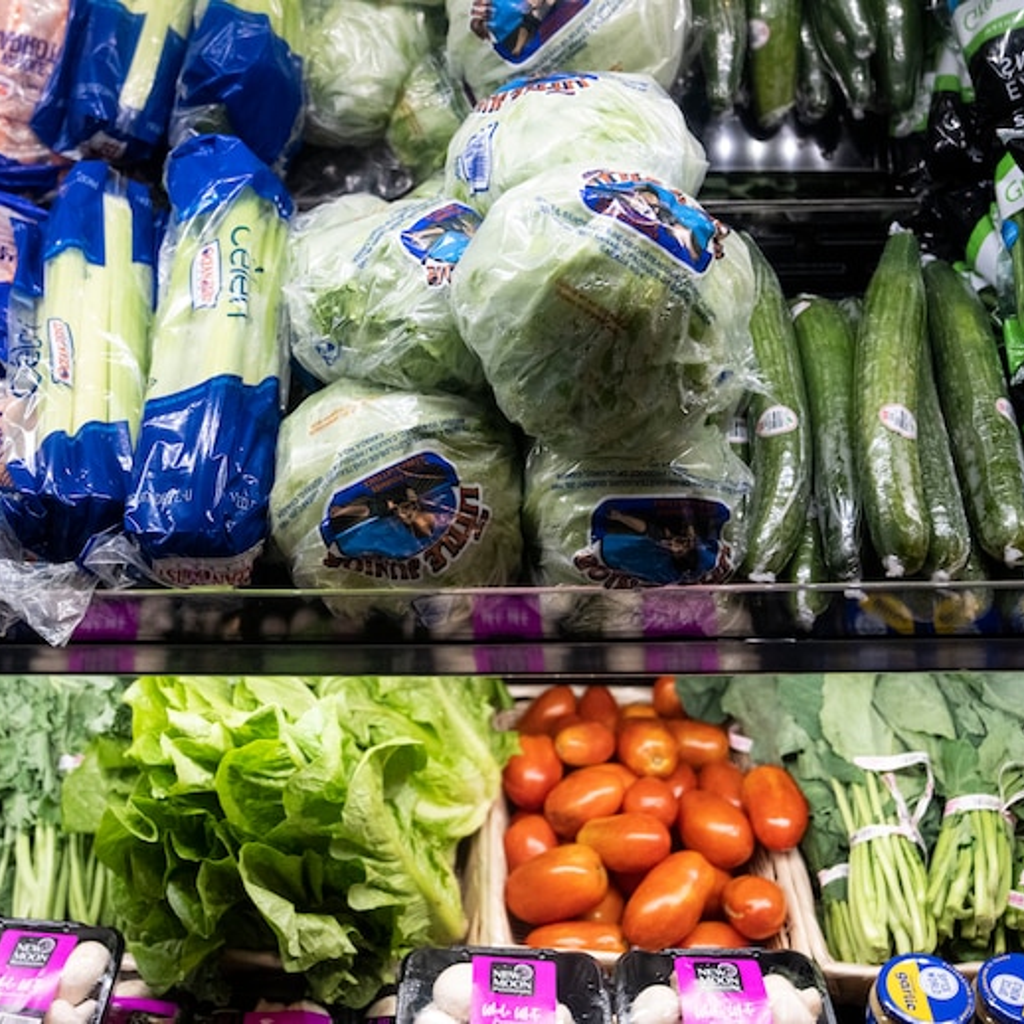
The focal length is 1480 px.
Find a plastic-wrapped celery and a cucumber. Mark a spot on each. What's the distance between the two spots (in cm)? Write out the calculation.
Plastic-wrapped celery: at (214, 368), depth ≈ 90.8 cm
Cucumber: at (892, 408), depth ≈ 94.1 cm
Offset in the image plane ≈ 42.6 cm
Depth offset = 94.1 − 90.8 = 3.3 cm
Straight-line distance = √(offset in the image plane² + depth offset²) = √(42.6² + 3.3²) = 42.7 cm
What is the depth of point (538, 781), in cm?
130.4
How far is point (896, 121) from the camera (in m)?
1.10
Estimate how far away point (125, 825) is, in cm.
111.1
